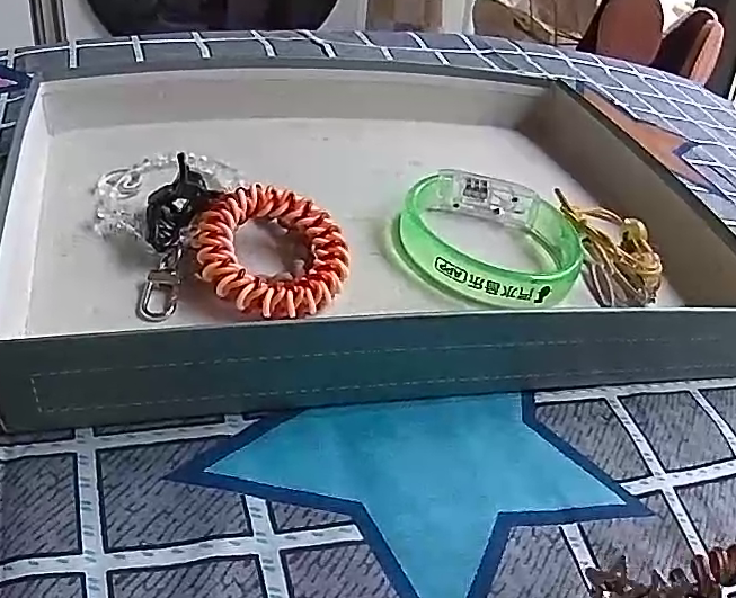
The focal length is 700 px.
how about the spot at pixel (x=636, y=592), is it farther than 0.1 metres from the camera Yes
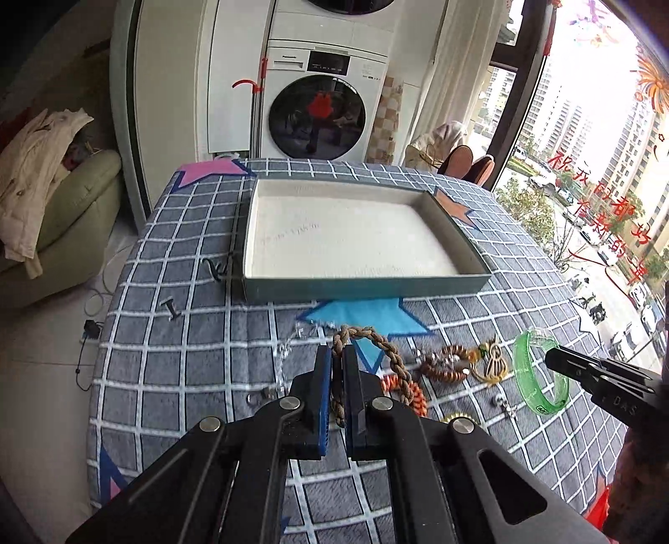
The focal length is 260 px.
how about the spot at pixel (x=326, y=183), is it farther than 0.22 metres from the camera Yes
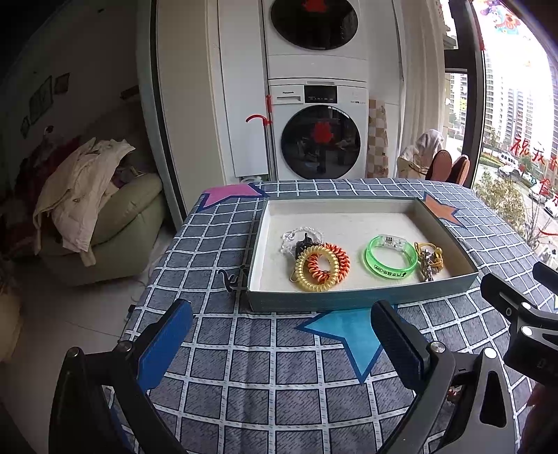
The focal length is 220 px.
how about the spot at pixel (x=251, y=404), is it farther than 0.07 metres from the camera Yes
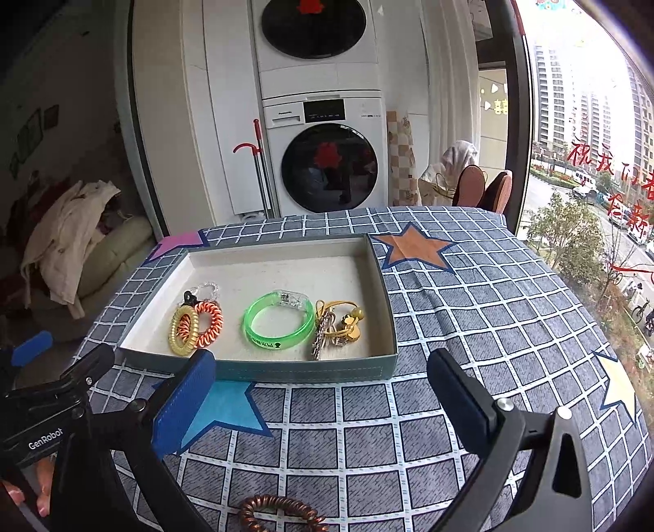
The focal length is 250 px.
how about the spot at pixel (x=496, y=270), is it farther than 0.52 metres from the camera No
